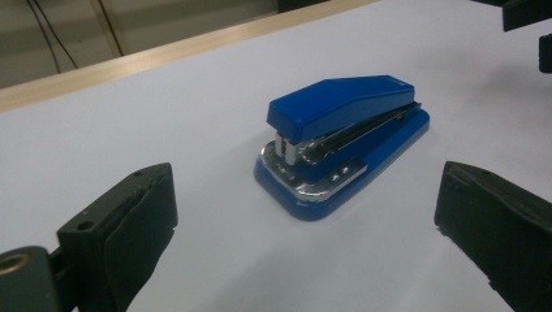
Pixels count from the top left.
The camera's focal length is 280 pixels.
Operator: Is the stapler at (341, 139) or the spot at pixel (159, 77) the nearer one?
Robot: stapler at (341, 139)
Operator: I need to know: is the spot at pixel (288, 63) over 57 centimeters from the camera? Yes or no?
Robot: no
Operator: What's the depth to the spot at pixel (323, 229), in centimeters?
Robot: 15.4
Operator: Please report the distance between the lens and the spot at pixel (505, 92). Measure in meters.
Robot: 0.249
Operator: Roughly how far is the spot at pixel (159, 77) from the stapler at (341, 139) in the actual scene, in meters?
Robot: 0.196
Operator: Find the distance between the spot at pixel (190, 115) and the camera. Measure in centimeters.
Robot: 22.8
